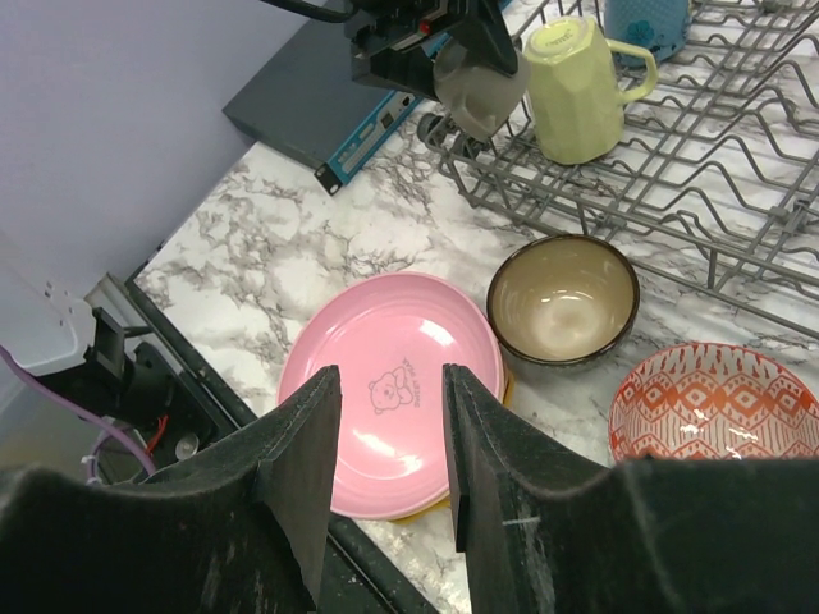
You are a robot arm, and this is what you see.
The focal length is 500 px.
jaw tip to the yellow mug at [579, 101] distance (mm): 376
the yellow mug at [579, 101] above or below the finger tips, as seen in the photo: above
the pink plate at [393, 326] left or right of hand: left
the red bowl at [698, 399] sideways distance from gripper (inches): right by 8.1
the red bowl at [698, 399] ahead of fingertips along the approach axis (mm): 94
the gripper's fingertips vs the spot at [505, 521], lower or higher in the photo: higher
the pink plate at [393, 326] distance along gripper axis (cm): 19.0
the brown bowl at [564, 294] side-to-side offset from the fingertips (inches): right by 5.3
